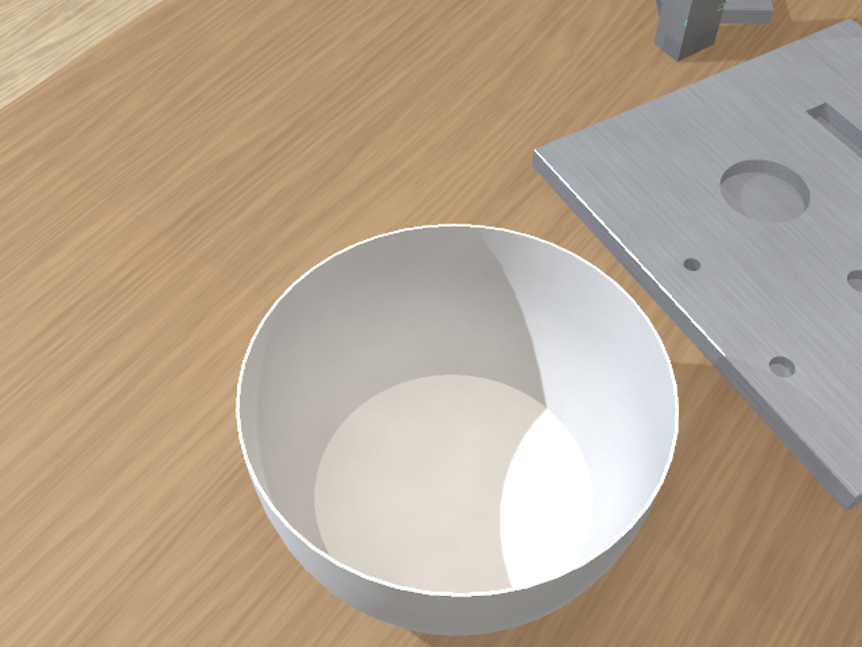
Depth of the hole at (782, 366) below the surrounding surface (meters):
0.005 m
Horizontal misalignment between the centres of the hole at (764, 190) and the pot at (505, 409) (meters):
0.214 m
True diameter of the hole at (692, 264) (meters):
0.008 m
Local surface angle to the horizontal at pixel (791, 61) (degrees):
0°
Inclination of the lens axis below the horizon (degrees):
53°
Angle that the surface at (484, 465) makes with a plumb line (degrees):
90°
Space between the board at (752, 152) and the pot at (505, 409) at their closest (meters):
0.063 m
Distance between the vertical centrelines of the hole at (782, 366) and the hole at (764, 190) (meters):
0.102 m
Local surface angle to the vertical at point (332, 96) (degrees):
90°
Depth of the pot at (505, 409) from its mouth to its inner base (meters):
0.072 m
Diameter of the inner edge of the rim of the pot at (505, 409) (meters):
0.143 m
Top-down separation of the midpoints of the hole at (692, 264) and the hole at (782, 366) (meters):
0.062 m
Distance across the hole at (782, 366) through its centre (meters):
0.011 m
